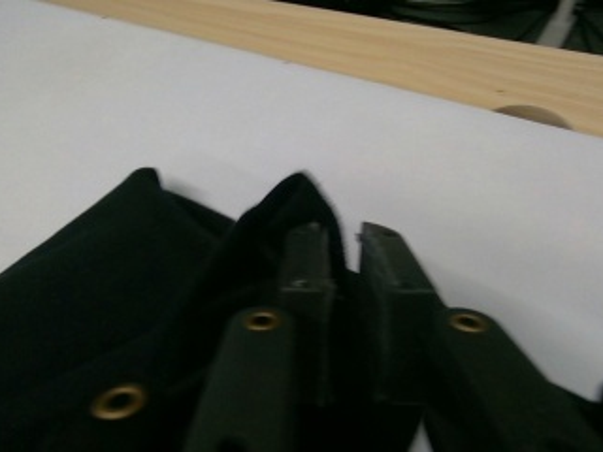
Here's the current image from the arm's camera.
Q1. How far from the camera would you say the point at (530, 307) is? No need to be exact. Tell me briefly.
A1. Roughly 15 cm from the viewpoint.

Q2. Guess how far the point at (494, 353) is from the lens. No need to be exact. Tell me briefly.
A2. Roughly 6 cm.

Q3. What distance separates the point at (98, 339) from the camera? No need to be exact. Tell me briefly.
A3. 17 cm from the camera.

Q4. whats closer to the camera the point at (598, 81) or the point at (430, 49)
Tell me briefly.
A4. The point at (598, 81) is closest.

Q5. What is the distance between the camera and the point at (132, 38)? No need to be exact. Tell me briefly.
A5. Maybe 32 cm.

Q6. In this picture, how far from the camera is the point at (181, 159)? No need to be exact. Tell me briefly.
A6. The point at (181, 159) sits about 23 cm away.

